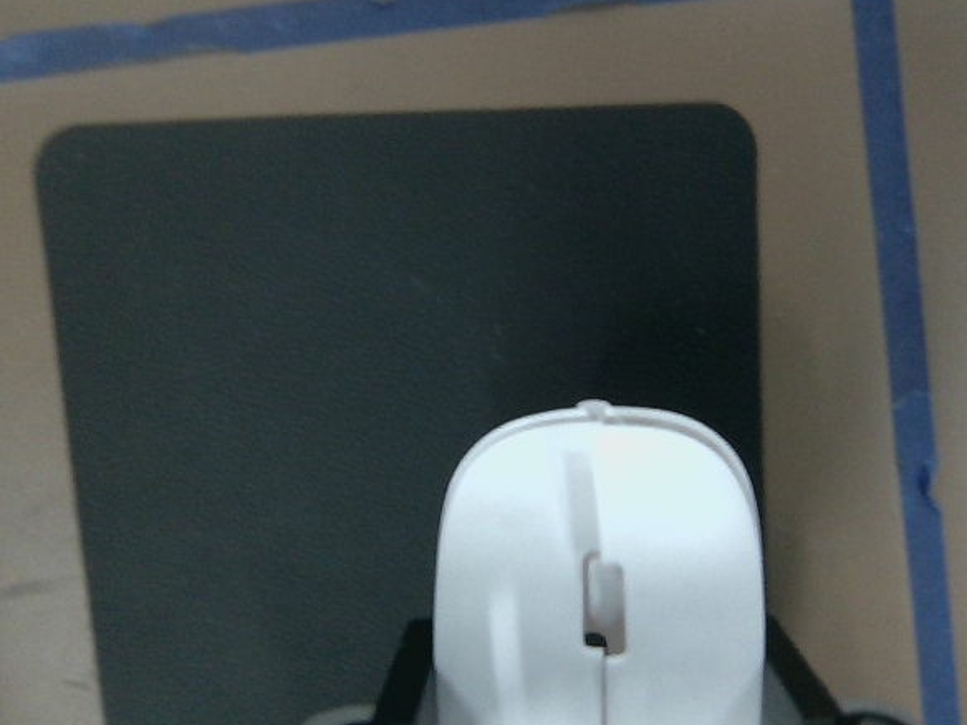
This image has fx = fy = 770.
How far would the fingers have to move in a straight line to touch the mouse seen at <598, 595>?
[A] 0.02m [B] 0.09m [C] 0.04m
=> [C] 0.04m
